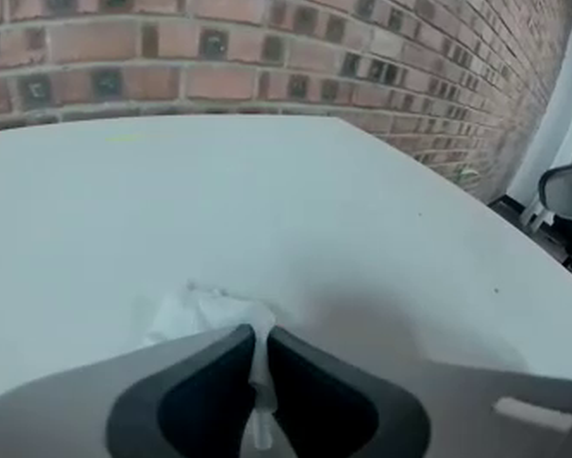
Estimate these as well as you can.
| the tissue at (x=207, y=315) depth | 13.2 cm. |
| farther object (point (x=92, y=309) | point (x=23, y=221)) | Point (x=23, y=221). |
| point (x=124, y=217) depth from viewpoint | 16.3 cm. |
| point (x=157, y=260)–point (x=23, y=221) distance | 11.2 cm. |
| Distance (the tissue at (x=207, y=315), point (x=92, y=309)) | 6.0 cm. |
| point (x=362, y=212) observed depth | 23.5 cm. |
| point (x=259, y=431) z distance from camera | 10.9 cm. |
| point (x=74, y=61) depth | 22.5 cm. |
